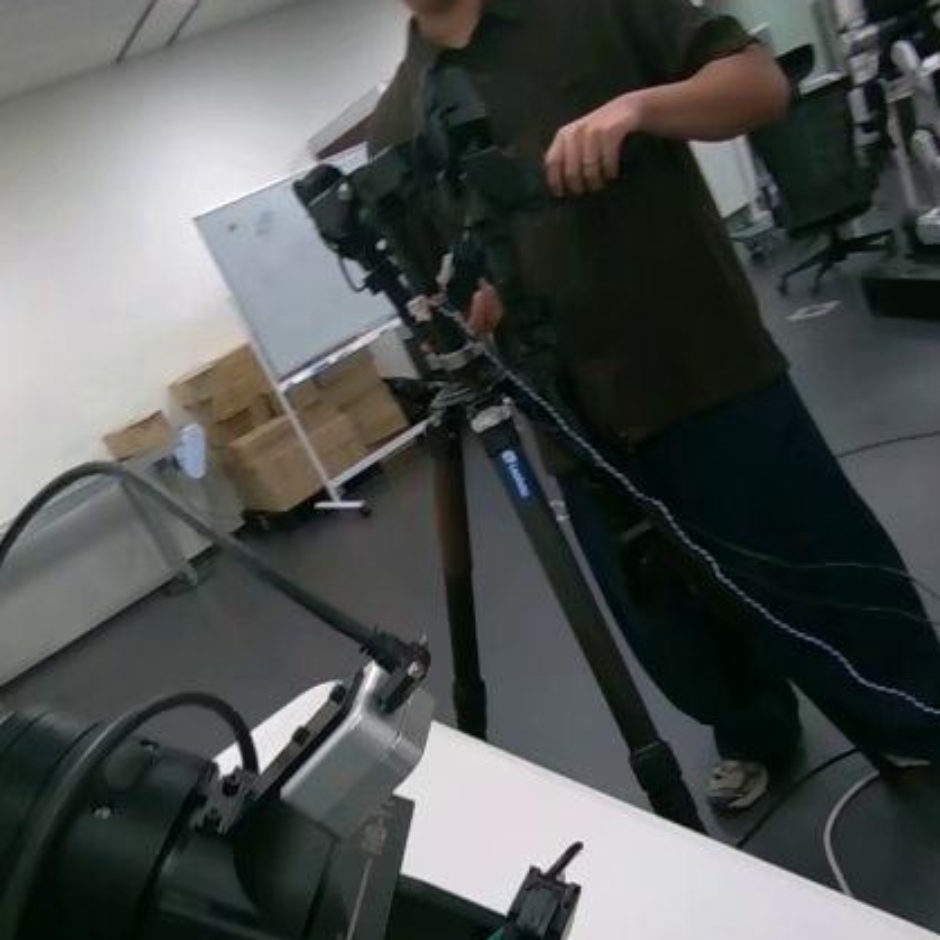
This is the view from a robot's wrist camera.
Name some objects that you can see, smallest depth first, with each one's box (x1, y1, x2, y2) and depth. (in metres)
- black tripod: [428, 366, 702, 830]; 1.048 m
- black office chair: [749, 76, 895, 294]; 4.162 m
- whiteboard: [195, 148, 397, 379]; 4.448 m
- cardboard box: [103, 411, 175, 460]; 4.704 m
- cardboard box: [171, 345, 276, 424]; 4.850 m
- cardboard box: [222, 415, 366, 512]; 4.909 m
- cardboard box: [316, 350, 384, 408]; 5.150 m
- cardboard box: [345, 381, 408, 449]; 5.221 m

